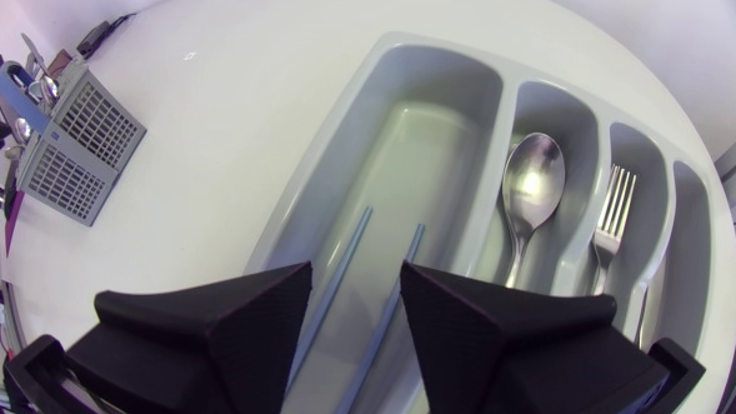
How much is the distance from point (349, 160) to point (265, 174) (mm)? A rough figure will do. Leave out the unit.
76
Answer this for the image: point (564, 148) closer to the camera than point (196, 270)? (Y/N)
Y
Point (349, 160) is how far from the camera (mm)? A rough figure will do. Leave out the unit.
166
need distance point (430, 349) to point (196, 270)
I need it in mm. A rough figure will do. Leave out the unit.
173
When you look at this picture and think about how far things are from the camera, which would you say is nearer, point (387, 133) or point (430, 349)?
point (430, 349)
Point (316, 161) and point (265, 174): which of them is farther from the lens?
point (265, 174)
How far is point (564, 148) from point (387, 133) (mm)? A rough figure will do. Leave out the unit.
124
